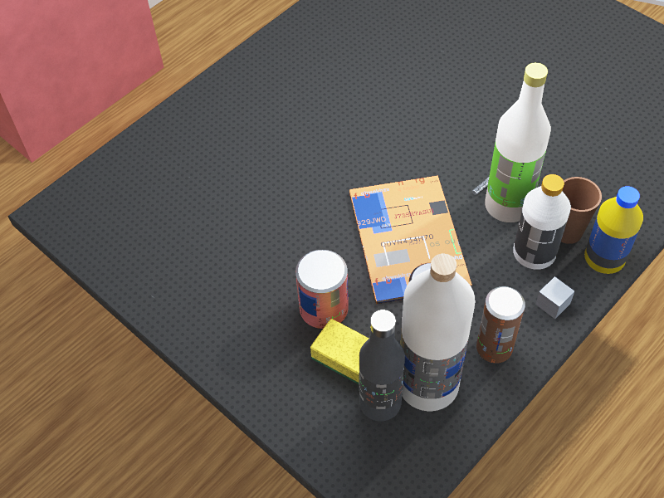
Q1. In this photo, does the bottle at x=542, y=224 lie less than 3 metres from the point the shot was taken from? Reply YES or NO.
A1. YES.

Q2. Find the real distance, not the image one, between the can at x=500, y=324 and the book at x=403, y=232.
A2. Just about 0.28 metres.

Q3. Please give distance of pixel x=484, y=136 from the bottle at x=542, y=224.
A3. I get 0.30 metres.

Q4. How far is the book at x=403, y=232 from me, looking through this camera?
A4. The book at x=403, y=232 sits about 1.49 metres away.

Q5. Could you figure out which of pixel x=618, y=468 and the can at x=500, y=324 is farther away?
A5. The farther one is pixel x=618, y=468.

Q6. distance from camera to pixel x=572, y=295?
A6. Approximately 1.40 metres.

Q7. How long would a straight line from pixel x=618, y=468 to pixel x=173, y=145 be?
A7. They're about 1.13 metres apart.

